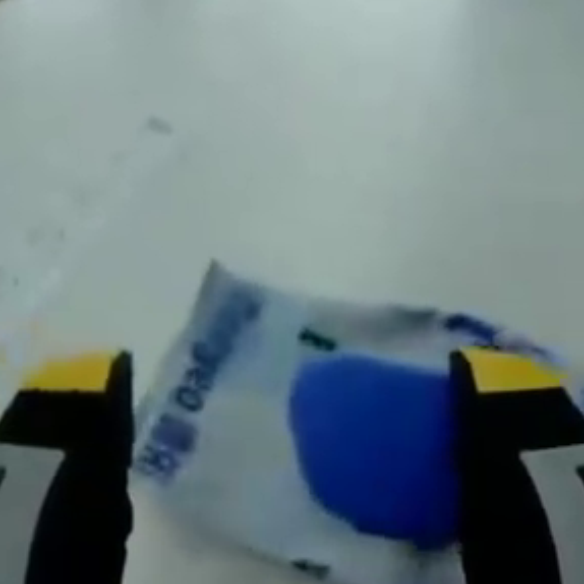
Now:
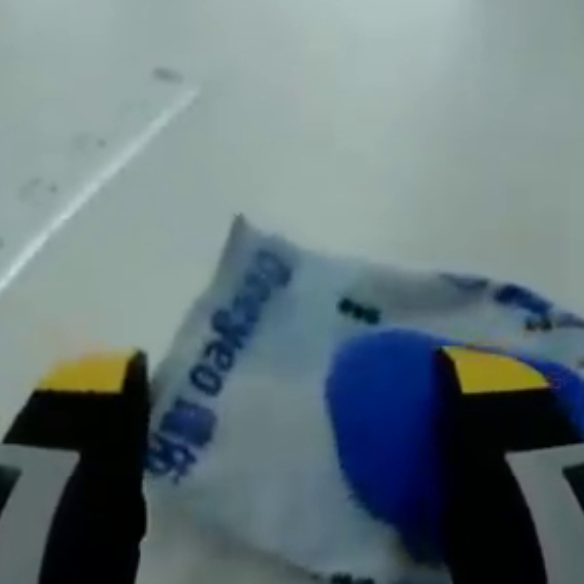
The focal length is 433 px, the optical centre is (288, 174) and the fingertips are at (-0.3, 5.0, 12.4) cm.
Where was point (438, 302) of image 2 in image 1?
[391, 331]
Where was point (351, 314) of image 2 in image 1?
[310, 343]
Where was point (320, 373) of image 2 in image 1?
[284, 393]
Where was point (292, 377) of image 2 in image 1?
[260, 396]
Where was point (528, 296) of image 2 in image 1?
[476, 323]
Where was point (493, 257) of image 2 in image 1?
[455, 286]
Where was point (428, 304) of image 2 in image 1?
[381, 333]
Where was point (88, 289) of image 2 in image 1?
[91, 323]
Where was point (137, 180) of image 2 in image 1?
[130, 225]
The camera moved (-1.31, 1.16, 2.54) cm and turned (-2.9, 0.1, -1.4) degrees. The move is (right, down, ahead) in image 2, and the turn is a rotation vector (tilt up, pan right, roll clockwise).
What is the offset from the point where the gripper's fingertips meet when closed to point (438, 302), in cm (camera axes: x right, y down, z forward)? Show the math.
In image 1: (391, 331)
Lens distortion: significant, but it mostly cancels in the depth
Corrected for the turn = (391, 331) rotated by (2.9, -0.1, 1.4) degrees = (385, 309)
Parallax in x = 385 - 438 = -53 px
Pixels from centre = 385 - 288 = 97 px
Depth = (focal length * move right - pixels from centre * move ahead) / parallax = (433 * (-1.31) - 97 * 2.54) / (-53) = (-567.23 - 246.38) / (-53) = -813.61 / (-53) = 15.4 cm
Right of the camera: about 5.7 cm
Down from the camera: about 4.9 cm
From the fingertips = (right, down, depth) - fingertips = (5.7, 4.9, 15.4) - (-0.3, 5.0, 12.4) = (6.0, -0.1, 3.0) cm
If I closed now, would that point be between the fingertips? no
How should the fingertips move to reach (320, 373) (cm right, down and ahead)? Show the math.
In image 1: (284, 393)
Lens distortion: too large to triangulate
Estimated depth: about 13.4 cm
Right of the camera: about 1.1 cm
Down from the camera: about 6.7 cm
From the fingertips = (right, down, depth) - fingertips = (1.1, 6.7, 13.4) - (-0.3, 5.0, 12.4) = (1.4, 1.7, 1.0) cm
If I closed now, would that point be between the fingertips? maybe
